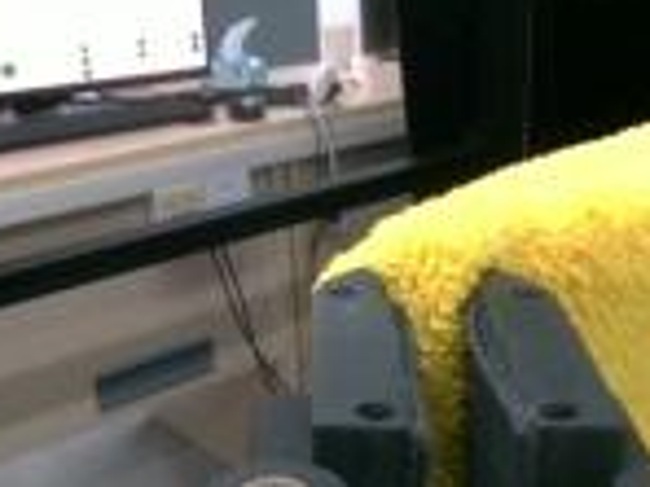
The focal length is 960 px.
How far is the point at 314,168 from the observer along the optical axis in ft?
5.337

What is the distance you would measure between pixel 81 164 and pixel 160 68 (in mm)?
443

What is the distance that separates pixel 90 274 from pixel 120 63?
0.788m

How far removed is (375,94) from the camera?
1771mm

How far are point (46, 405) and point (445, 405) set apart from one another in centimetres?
140.9

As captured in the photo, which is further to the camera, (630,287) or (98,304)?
(98,304)

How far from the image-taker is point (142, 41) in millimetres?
1737

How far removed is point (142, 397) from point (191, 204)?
324 millimetres

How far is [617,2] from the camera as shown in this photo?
1401 mm

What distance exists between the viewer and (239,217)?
1.134 metres

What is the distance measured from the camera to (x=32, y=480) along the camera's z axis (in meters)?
1.944

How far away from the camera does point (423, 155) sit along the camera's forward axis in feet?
4.499

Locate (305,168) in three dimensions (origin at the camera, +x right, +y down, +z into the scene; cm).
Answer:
(-3.3, -12.4, 161.8)

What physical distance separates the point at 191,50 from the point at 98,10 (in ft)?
0.621

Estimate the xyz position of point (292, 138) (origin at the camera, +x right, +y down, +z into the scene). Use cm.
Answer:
(-5.4, -17.1, 158.0)

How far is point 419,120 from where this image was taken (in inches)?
56.60

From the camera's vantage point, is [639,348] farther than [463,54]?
No

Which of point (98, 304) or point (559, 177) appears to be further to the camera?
point (98, 304)

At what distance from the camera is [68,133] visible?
1530 millimetres

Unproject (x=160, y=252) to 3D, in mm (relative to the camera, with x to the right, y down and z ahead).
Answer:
(-186, 11, 1081)

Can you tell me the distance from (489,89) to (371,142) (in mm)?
317
